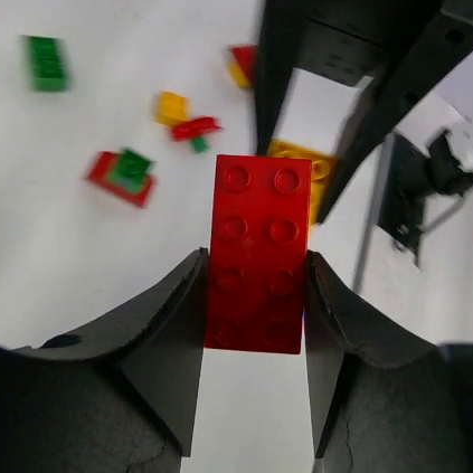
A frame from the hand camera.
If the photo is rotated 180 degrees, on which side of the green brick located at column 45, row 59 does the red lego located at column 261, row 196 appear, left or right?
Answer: left
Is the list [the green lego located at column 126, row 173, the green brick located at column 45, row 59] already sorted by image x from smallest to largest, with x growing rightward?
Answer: no
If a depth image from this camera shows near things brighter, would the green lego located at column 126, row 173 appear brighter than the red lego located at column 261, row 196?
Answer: no
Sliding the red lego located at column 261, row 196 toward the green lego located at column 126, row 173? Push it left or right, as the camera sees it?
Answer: left
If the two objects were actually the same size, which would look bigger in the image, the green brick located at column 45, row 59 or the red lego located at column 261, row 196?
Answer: the red lego
